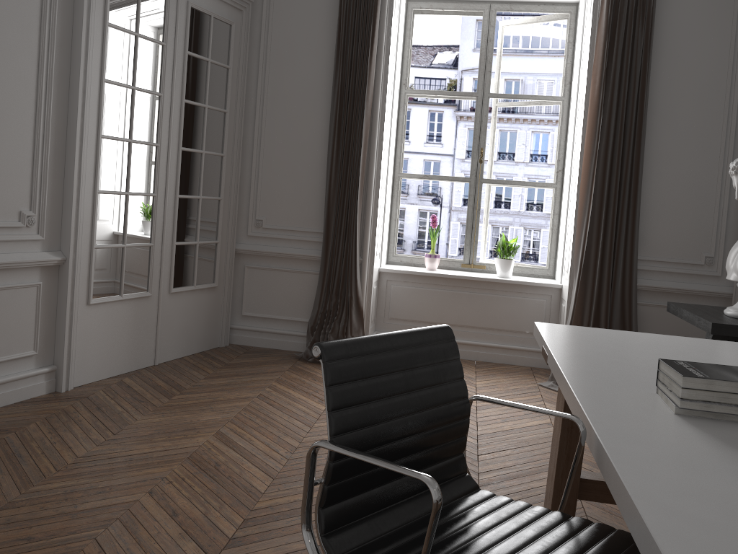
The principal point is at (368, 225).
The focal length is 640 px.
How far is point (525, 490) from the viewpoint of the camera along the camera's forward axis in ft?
9.37

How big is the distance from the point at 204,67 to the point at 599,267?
126 inches

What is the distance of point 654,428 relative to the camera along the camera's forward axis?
4.98 feet

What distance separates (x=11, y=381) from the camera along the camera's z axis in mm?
3430

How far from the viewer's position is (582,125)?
15.5 feet

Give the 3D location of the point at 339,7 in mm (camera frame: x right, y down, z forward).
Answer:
(-230, -1673, 4901)

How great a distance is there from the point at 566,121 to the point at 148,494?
4.27 m

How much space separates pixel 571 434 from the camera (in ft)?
7.92

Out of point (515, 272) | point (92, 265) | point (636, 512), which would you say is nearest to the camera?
point (636, 512)

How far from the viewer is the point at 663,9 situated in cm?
461

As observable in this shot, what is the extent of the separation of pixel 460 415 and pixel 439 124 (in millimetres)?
6999

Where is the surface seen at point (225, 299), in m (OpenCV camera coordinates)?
(-1.13, 0.59, 5.03)

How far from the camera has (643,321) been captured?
468cm

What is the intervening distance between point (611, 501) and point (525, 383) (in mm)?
2153

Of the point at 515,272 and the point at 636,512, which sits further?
the point at 515,272

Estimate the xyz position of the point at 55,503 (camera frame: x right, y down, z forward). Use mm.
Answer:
(-1196, 1061, 2427)

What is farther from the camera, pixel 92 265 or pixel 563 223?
pixel 563 223

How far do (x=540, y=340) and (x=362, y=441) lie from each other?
1406 mm

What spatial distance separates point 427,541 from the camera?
1105mm

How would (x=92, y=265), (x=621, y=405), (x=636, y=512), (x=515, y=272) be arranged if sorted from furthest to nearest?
(x=515, y=272) → (x=92, y=265) → (x=621, y=405) → (x=636, y=512)

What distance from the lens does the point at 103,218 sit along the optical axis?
12.8ft

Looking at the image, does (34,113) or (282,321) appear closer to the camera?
(34,113)

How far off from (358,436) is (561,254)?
4.09 m
